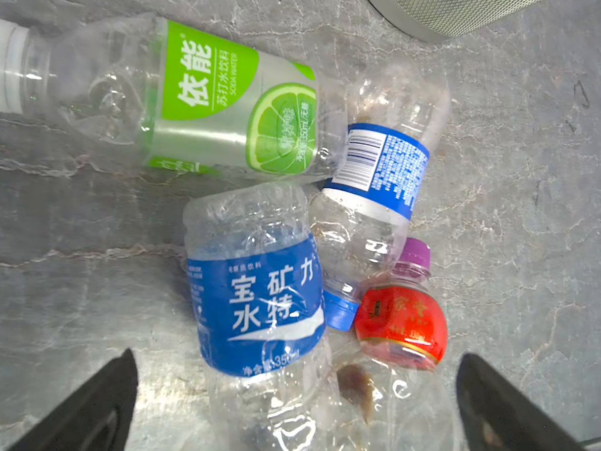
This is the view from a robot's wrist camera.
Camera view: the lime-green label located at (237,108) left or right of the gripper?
left
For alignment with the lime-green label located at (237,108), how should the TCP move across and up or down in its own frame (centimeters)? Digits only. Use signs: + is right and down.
(-2.0, -5.1)
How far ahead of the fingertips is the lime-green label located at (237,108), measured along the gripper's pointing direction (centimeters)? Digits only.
8.5
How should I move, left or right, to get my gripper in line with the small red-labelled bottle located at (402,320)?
right
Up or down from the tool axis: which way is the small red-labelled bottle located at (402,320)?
down
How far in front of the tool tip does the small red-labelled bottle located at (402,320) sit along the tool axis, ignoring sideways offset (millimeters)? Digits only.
85
